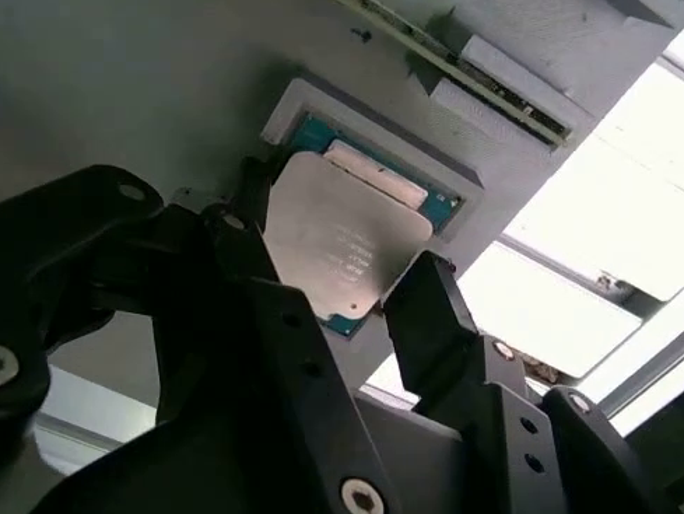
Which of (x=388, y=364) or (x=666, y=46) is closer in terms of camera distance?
(x=666, y=46)

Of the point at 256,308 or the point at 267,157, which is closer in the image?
the point at 256,308

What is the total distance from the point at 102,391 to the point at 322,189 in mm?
127

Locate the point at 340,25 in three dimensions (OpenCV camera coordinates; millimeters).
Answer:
(0, -56, 134)

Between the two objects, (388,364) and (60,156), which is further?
(388,364)

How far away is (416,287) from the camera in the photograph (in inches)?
5.89

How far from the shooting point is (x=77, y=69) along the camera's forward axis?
0.449ft

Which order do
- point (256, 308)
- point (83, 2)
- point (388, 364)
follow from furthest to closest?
1. point (388, 364)
2. point (83, 2)
3. point (256, 308)

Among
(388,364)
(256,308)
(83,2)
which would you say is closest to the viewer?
(256,308)

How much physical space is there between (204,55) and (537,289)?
0.408 feet

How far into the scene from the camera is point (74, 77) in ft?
0.452

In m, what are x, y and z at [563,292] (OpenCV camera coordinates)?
(0.071, 0.011, 0.185)

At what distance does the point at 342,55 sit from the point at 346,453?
3.99 inches

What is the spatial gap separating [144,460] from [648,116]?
0.154 metres

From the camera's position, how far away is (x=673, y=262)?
7.11 inches

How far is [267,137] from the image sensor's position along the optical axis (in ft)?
0.442

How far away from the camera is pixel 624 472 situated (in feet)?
0.323

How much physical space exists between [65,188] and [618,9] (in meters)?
0.126

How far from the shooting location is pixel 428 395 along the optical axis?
12.4 cm

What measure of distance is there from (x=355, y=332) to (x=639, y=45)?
0.104 metres

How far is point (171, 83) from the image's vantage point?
0.140m

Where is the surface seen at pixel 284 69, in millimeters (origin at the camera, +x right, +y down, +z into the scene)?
(-15, -47, 139)

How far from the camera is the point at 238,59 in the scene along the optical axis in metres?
0.137
